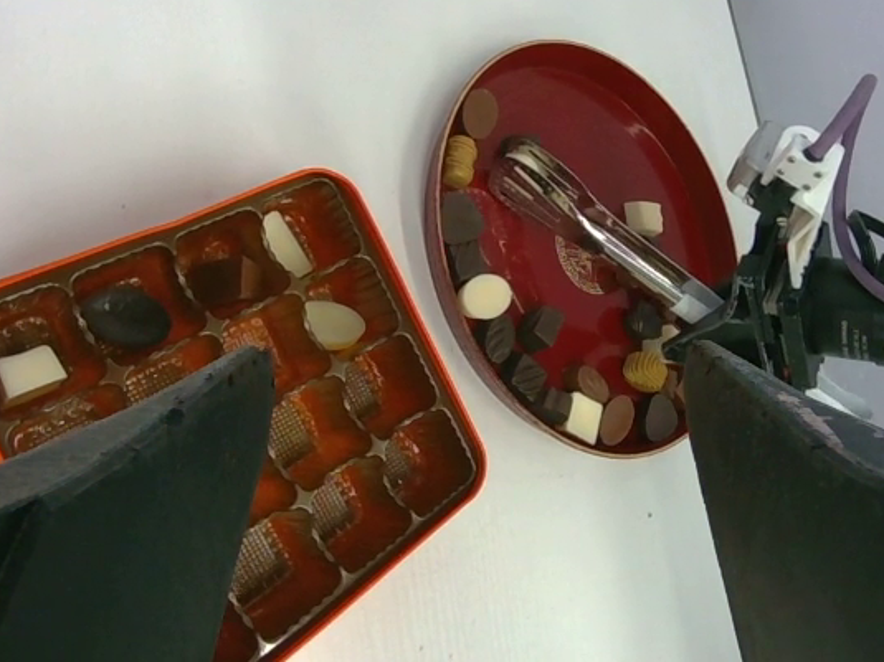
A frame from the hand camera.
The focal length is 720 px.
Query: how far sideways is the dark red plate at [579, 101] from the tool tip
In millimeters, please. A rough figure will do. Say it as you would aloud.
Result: right by seventy-seven millimetres
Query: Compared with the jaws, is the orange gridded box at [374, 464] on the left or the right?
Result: left
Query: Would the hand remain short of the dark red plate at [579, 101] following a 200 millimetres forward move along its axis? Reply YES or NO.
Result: YES
